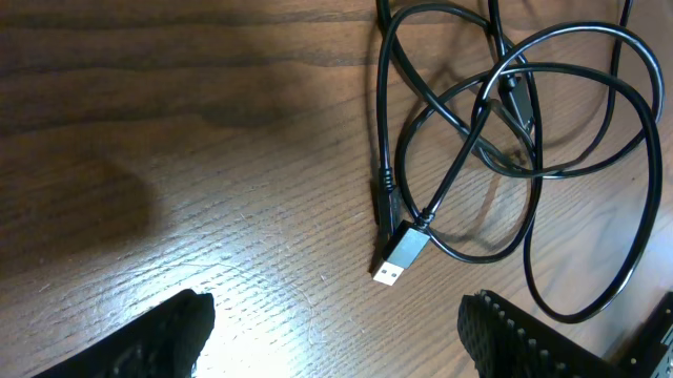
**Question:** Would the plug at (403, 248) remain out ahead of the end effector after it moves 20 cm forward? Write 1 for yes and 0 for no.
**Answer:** 0

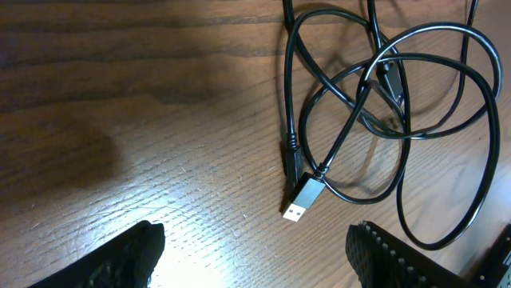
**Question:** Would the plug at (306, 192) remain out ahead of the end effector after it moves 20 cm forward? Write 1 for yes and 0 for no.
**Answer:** 0

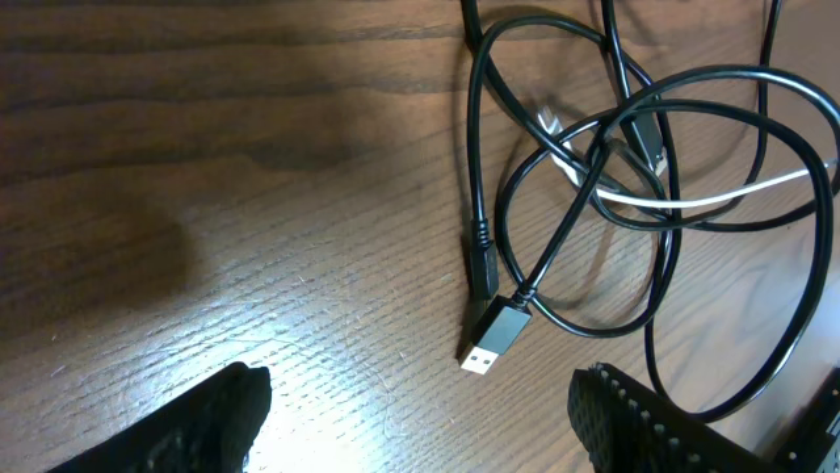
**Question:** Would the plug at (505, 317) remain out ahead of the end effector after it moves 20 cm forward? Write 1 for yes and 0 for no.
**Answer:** 0

